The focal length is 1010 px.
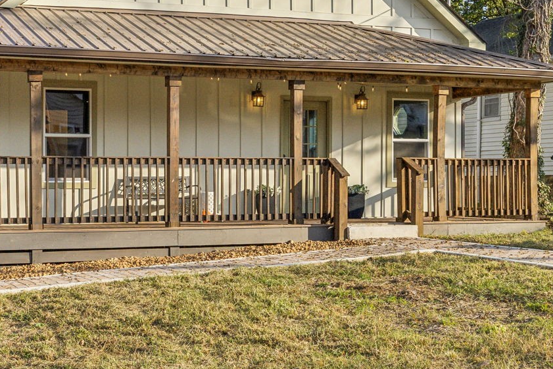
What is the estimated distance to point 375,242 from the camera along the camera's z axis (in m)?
14.7

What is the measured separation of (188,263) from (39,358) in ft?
16.4

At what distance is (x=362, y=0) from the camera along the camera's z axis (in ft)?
57.9

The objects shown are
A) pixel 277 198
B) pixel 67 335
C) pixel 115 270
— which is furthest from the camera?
pixel 277 198

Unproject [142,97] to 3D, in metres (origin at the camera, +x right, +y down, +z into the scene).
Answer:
(-2.08, -1.35, 15.50)

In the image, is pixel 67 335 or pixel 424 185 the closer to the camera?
pixel 67 335

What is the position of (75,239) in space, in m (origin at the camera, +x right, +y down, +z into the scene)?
(-2.67, 0.74, 13.24)

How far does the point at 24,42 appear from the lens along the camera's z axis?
41.7ft

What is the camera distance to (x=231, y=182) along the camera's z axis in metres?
15.5

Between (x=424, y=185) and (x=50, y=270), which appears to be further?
(x=424, y=185)

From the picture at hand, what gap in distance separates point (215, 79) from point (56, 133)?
2.61 metres

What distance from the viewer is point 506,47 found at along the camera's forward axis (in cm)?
2926

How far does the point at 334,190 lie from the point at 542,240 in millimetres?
2999

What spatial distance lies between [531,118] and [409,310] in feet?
26.0

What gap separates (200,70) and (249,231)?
2.40 metres

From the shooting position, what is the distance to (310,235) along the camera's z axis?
15.0 meters

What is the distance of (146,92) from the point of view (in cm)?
1552

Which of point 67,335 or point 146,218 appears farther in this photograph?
point 146,218

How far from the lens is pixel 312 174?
15589 mm

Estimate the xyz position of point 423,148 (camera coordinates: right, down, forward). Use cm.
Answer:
(255, -63, 1810)

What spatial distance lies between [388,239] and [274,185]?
1.89 m

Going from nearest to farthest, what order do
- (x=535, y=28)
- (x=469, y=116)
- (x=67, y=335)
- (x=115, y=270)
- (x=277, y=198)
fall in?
1. (x=67, y=335)
2. (x=115, y=270)
3. (x=277, y=198)
4. (x=535, y=28)
5. (x=469, y=116)

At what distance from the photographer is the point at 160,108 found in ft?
51.4
